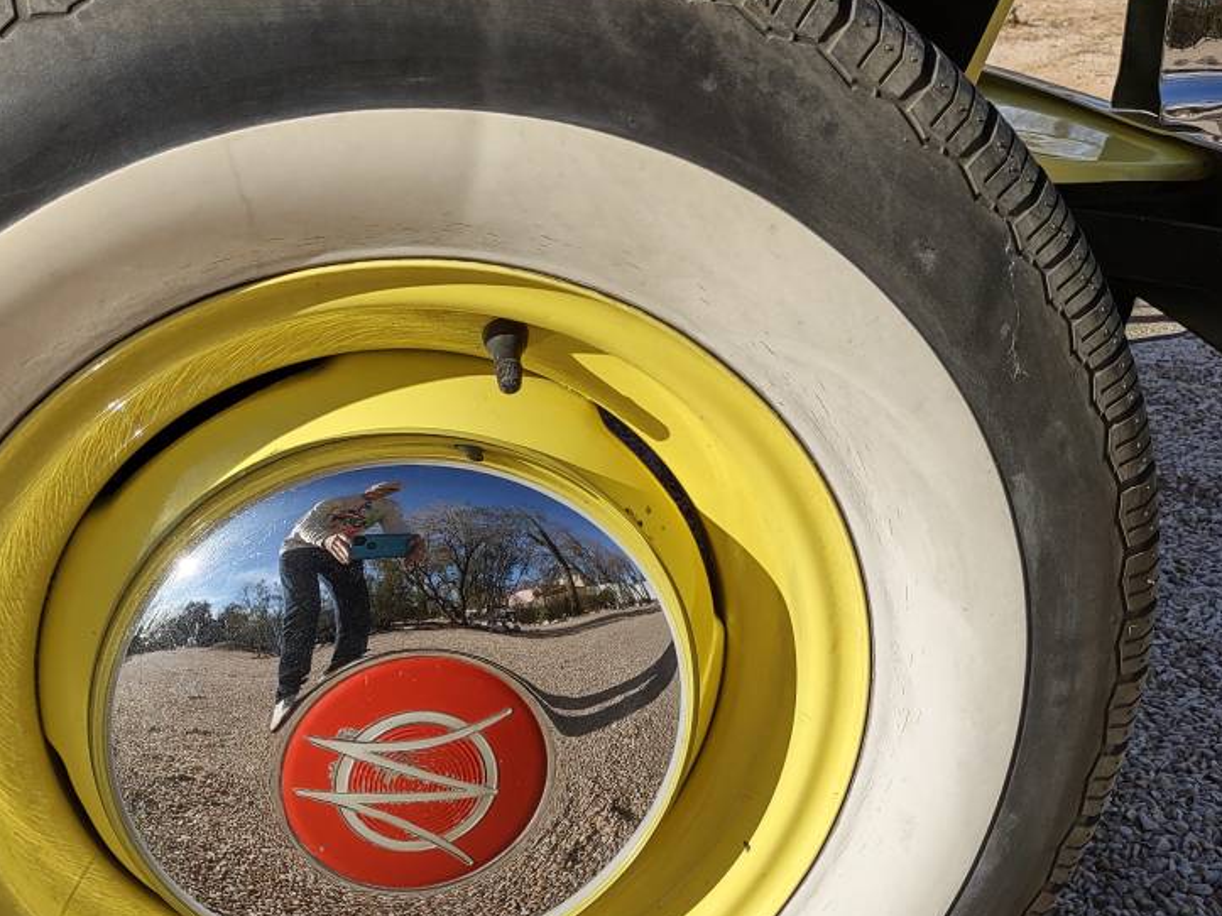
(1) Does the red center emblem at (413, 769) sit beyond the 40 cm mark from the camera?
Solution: Yes
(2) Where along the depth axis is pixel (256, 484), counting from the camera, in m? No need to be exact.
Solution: Around 0.79 m
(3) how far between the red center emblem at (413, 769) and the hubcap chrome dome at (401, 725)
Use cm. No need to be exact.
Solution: Around 2 cm
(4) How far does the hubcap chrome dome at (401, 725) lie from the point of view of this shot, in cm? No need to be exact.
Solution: Around 79 cm
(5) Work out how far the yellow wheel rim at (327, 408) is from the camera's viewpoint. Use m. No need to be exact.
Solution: Around 0.81 m
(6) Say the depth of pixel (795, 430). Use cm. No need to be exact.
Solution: Around 78 cm
